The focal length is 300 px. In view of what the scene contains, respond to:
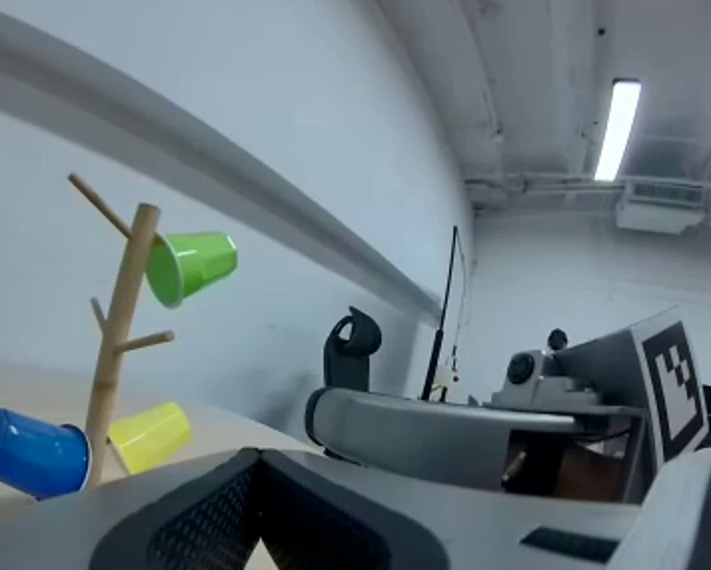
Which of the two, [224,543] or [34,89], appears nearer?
[224,543]

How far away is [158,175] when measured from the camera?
712 millimetres

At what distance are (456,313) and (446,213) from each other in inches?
47.58

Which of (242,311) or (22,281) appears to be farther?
(242,311)

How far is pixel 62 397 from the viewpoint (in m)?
0.390

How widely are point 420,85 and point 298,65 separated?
161.2cm

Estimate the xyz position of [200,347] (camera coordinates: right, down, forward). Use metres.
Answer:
(-0.500, 0.209, 0.890)

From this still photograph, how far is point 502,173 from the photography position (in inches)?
131.60

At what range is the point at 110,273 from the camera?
61.2 centimetres

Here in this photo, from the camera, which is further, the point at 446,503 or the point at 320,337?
the point at 320,337

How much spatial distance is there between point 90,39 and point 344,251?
1356 millimetres

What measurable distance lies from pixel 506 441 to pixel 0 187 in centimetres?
88.6

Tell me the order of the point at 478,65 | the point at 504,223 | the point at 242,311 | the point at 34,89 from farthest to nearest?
1. the point at 504,223
2. the point at 478,65
3. the point at 242,311
4. the point at 34,89

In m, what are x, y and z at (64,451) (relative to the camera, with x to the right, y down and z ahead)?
(-0.201, 0.126, 0.134)

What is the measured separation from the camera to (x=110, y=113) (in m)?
0.560

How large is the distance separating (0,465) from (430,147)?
2.728 metres

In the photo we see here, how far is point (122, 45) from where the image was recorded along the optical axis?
17.64 inches

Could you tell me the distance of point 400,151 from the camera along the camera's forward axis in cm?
183.9

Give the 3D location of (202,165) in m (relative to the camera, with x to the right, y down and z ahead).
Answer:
(-0.464, -0.393, 0.837)

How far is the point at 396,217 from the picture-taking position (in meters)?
1.808

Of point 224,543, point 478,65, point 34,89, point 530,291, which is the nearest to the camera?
point 224,543

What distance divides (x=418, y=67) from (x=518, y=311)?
2.838 m

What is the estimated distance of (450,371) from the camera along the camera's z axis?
5.205 feet
